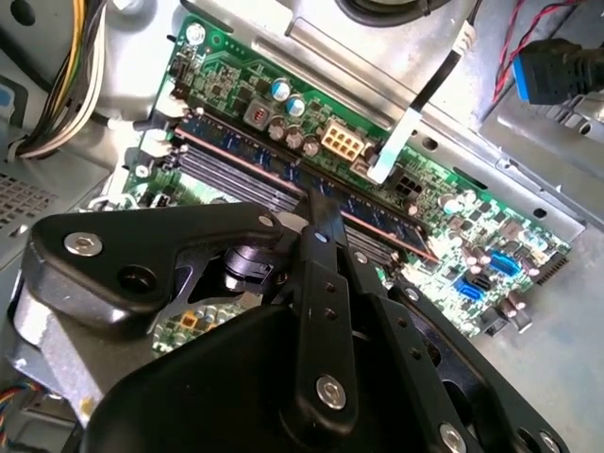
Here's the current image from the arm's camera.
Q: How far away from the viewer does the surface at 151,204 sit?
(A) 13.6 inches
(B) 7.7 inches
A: B
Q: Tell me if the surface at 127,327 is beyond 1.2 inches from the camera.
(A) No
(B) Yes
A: B
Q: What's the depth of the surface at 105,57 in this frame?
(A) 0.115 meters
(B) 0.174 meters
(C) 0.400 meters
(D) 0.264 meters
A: B
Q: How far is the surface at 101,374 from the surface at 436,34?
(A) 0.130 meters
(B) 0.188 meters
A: B
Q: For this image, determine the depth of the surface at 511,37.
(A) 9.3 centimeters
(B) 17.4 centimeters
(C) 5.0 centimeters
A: B
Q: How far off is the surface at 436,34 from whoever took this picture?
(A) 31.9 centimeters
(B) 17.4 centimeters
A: B
